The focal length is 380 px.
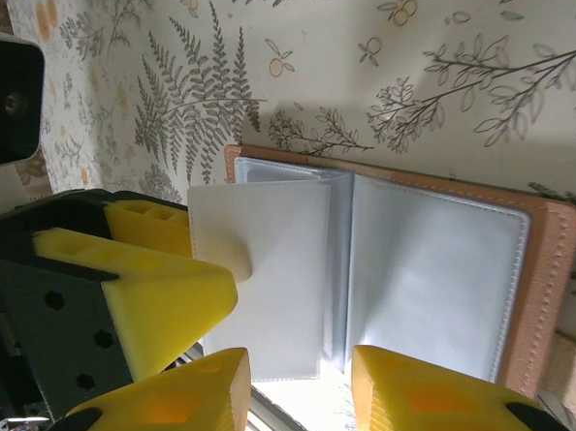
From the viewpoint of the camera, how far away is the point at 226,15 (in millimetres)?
187

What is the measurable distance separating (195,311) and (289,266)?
0.042 m

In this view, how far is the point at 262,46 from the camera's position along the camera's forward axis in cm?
17.4

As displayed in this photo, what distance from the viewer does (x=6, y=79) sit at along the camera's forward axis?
0.127 meters

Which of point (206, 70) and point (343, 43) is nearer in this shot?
point (343, 43)

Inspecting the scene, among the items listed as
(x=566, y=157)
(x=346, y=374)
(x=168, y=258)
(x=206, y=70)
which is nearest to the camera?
(x=566, y=157)

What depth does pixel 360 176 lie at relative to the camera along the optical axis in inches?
5.69

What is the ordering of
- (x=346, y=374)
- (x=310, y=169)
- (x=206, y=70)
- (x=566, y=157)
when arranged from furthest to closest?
(x=206, y=70) > (x=346, y=374) > (x=310, y=169) > (x=566, y=157)

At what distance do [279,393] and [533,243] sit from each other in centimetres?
18.7

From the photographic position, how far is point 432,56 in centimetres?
12.0

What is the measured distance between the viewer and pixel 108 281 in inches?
4.12

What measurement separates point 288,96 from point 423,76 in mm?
65

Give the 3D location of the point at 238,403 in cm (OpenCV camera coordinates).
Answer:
(-1.0, 3.8, 7.7)

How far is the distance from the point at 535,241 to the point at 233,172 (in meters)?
0.153

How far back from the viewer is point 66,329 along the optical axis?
0.356 feet

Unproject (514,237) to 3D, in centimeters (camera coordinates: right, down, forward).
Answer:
(6.5, 0.6, 10.6)

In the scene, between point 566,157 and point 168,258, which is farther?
point 168,258

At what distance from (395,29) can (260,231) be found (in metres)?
0.084

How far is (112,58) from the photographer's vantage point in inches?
11.70

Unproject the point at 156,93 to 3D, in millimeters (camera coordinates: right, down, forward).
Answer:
(-89, -83, 258)

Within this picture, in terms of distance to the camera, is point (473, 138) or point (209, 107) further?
point (209, 107)

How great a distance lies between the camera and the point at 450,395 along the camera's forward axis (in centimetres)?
6.8

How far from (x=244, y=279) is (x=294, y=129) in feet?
0.235
